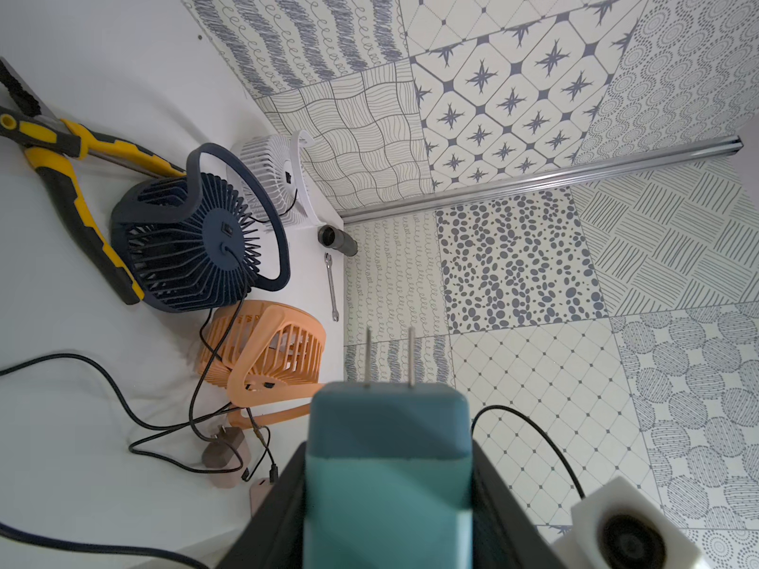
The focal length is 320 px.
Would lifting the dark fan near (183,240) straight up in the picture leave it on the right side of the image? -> No.
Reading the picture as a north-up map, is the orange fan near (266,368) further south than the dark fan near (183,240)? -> Yes.
